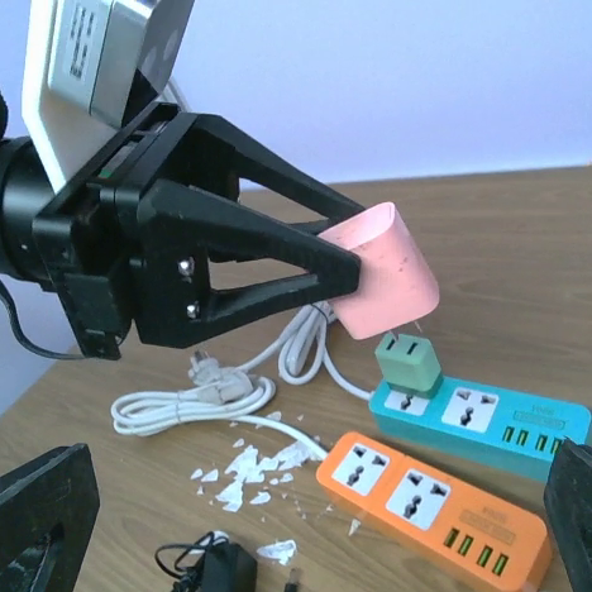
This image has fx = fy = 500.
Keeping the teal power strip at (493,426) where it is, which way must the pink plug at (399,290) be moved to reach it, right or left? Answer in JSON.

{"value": "right"}

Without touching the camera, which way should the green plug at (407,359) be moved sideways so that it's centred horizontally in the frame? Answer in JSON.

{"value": "left"}

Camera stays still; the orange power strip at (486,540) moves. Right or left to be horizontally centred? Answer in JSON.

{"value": "left"}

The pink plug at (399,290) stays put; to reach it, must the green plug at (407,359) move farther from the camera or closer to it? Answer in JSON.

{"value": "closer"}

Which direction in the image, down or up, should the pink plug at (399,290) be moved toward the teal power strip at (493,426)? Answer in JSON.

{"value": "down"}

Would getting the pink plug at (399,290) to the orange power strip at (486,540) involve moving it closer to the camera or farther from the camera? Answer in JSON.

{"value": "farther"}

